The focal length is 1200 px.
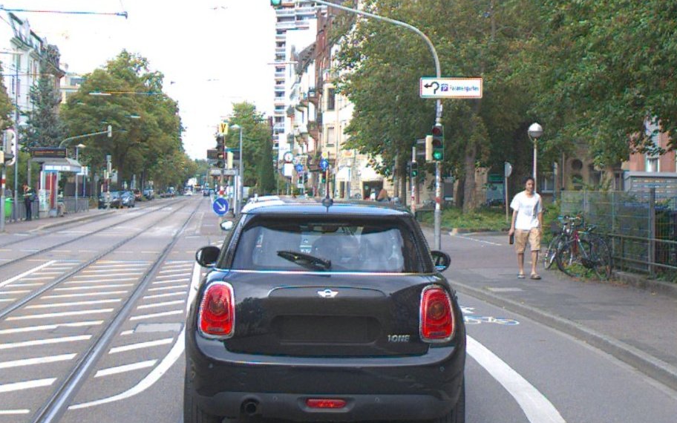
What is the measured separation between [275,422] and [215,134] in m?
35.9

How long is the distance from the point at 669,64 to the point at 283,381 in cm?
929

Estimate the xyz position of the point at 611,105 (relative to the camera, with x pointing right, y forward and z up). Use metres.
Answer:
(3.63, 15.90, 1.34)

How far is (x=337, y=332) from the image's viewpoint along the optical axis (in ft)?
22.2

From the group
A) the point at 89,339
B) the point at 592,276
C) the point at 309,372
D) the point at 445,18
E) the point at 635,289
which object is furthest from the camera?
the point at 445,18

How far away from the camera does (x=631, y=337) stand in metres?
12.5

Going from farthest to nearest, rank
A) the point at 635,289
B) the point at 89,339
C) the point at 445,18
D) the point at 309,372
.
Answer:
the point at 445,18, the point at 635,289, the point at 89,339, the point at 309,372

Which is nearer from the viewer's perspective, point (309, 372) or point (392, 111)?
point (309, 372)

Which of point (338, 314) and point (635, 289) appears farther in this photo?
point (635, 289)

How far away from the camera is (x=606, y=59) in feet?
51.6

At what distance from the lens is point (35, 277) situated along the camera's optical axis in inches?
860

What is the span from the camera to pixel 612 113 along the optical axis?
1583 centimetres

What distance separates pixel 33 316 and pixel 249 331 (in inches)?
351

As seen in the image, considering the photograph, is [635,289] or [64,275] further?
[64,275]

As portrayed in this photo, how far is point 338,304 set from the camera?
664 centimetres

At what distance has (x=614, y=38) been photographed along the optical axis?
15.7m

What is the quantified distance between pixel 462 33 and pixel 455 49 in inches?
93.6

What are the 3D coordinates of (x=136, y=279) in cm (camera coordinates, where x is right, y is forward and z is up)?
(-367, 2182, -117)

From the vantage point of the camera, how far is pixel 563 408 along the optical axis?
8.78 metres

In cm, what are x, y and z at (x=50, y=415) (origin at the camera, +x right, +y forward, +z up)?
(-206, 861, -139)

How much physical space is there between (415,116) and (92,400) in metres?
42.2

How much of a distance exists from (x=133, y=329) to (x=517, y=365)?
15.9 feet

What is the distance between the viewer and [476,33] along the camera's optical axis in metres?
51.9
